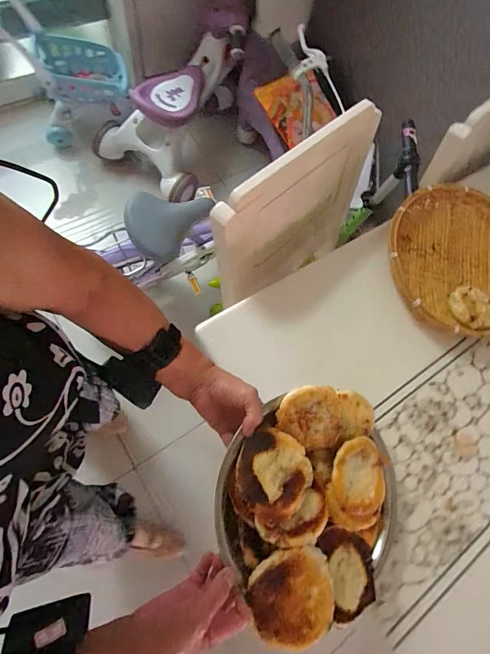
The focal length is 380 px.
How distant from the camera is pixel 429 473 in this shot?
1.981 ft

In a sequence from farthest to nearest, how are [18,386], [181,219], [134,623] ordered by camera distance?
[181,219], [134,623], [18,386]

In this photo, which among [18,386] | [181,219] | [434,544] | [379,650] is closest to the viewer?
[18,386]

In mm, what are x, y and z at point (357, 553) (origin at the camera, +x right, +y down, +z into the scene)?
(148, 292, 508)

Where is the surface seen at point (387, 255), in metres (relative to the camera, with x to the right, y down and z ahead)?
(0.250, -0.128, 0.633)

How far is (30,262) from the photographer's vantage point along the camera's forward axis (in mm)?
314

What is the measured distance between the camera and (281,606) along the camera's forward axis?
1.483 feet

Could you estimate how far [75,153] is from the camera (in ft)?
4.525

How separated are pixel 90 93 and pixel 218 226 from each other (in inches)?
45.09

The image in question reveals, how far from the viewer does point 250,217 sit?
1.796ft

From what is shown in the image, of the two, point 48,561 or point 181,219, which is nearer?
point 48,561

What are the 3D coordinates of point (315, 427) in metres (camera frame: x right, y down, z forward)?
(0.099, 0.135, 0.525)

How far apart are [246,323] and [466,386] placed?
0.401 meters

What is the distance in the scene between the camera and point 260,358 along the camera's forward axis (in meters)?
0.635

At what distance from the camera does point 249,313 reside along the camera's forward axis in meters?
0.629

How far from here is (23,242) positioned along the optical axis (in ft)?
1.001

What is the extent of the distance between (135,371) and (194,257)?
792 millimetres

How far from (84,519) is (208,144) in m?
1.118

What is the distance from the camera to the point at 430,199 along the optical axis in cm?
69.7

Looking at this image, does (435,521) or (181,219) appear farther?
(181,219)

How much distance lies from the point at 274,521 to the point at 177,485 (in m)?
0.839

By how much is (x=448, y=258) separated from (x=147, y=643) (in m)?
0.726

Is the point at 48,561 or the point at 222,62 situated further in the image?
the point at 222,62
